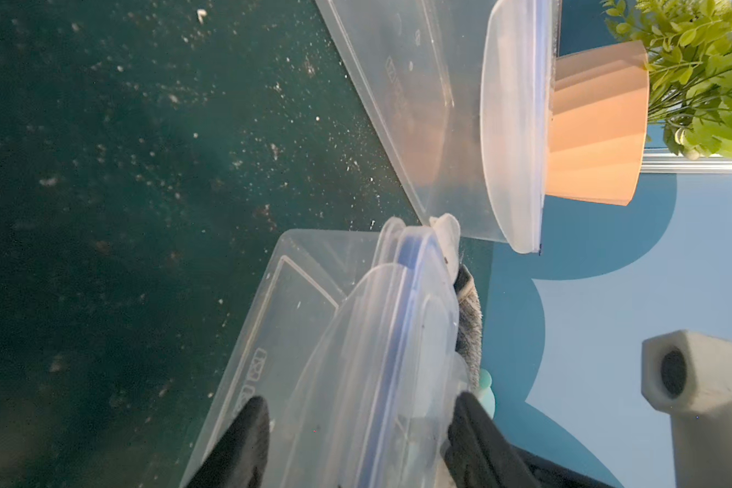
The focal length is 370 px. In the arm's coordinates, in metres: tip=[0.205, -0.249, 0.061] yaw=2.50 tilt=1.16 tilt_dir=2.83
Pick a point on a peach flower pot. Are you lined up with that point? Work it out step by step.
Peach flower pot: pixel (597, 132)
Spot straight below the gripper: (219, 355)
Offset right in the picture ~ 0.419 m
Offset up in the picture ~ 0.059 m
Picture right, in the arm's axes = (cos(yaw), sin(yaw)) = (cos(2.50), sin(2.50)) = (-0.801, 0.598)
Picture up, in the arm's axes = (-sin(yaw), cos(yaw)) = (-0.598, -0.801)
Move = offset right * picture right + offset up * picture up = 0.419 * (-0.801, 0.598) + 0.059 * (-0.598, -0.801) = (-0.371, 0.203) m
Goal = tip + move = (0.205, -0.249) + (-0.371, 0.203) = (-0.166, -0.046) m
Distance to move = sqrt((-0.371)**2 + 0.203**2) = 0.423 m
Lined up (within 0.02 m)? 0.423 >= 0.02, so no
